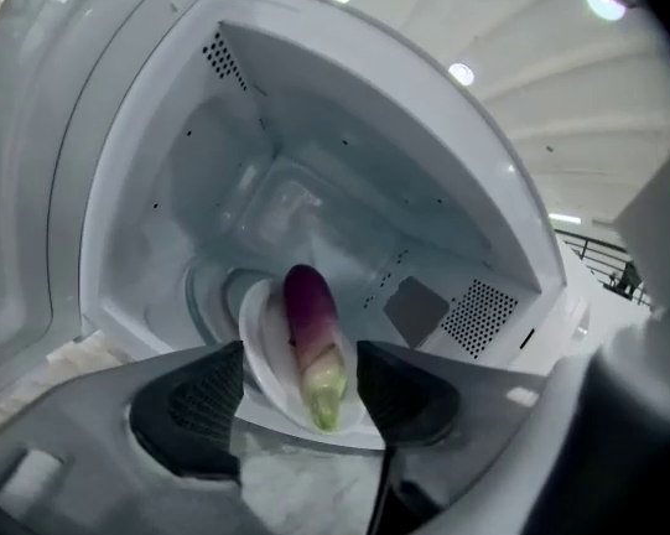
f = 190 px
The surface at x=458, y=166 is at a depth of 0.083 m.
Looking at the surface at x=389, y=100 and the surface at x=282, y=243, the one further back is the surface at x=282, y=243.
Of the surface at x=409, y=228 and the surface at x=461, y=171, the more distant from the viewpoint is the surface at x=409, y=228.
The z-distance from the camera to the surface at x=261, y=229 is 0.307 m.
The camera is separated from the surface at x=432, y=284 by 0.237 m.
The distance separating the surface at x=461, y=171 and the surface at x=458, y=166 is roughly 0.004 m.
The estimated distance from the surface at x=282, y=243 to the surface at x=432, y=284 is 0.247 m.
